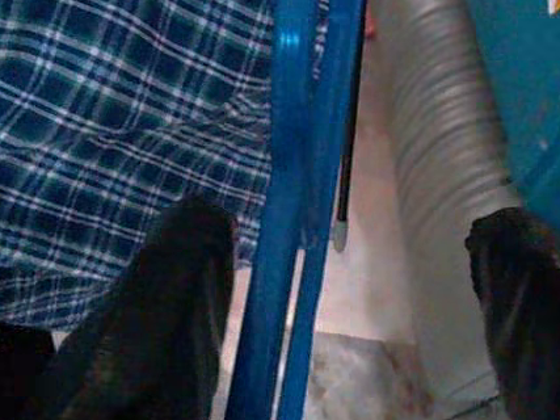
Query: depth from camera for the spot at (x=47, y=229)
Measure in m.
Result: Approx. 0.252 meters.
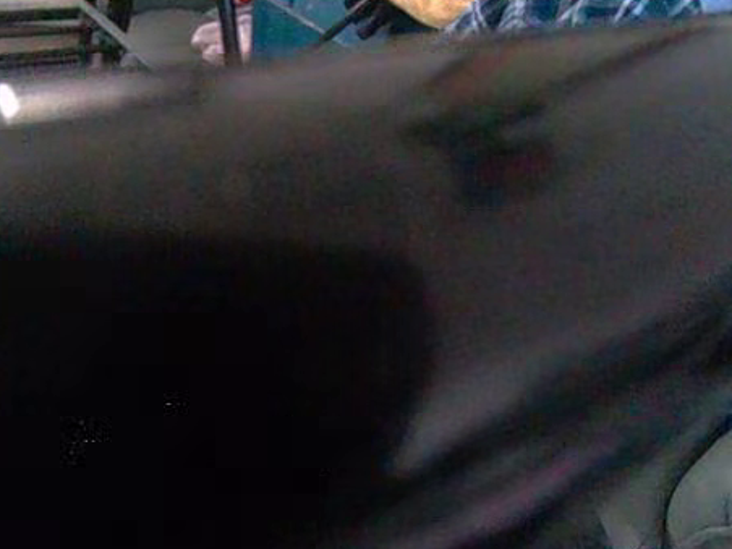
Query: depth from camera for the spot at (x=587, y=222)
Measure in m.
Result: Approx. 0.075 meters.
